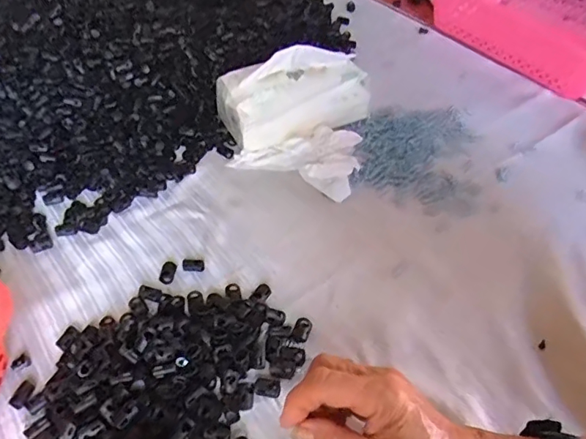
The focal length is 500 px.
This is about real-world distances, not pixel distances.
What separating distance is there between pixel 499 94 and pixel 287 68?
1.007 ft

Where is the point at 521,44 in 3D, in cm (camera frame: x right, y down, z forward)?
(30.3, -23.3, 66.2)

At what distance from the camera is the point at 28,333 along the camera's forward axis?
1.407 feet

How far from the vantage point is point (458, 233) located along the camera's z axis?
511 mm

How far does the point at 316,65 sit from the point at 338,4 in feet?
1.02

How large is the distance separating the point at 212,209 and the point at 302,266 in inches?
4.67

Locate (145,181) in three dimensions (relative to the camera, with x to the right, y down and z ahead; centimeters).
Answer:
(-15.9, -4.1, 53.5)

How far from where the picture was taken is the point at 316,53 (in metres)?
0.55

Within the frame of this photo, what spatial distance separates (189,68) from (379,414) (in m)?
0.47

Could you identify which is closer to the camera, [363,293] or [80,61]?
[363,293]

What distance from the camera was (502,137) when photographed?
1.978ft

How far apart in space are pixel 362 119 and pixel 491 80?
0.22 m

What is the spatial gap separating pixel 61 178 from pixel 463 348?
17.09 inches

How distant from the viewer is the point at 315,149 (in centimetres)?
54.2

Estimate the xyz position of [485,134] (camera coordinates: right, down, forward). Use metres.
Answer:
(0.235, -0.104, 0.609)

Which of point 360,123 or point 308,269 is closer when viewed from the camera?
point 308,269

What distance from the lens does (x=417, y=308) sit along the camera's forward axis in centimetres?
44.6

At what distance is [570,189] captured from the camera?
1.823 feet

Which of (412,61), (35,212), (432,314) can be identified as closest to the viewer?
(432,314)

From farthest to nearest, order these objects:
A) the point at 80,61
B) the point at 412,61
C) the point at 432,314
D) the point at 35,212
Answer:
1. the point at 412,61
2. the point at 80,61
3. the point at 35,212
4. the point at 432,314

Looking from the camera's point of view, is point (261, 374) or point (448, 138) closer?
point (261, 374)

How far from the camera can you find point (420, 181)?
0.55 meters

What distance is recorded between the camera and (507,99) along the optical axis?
662 mm
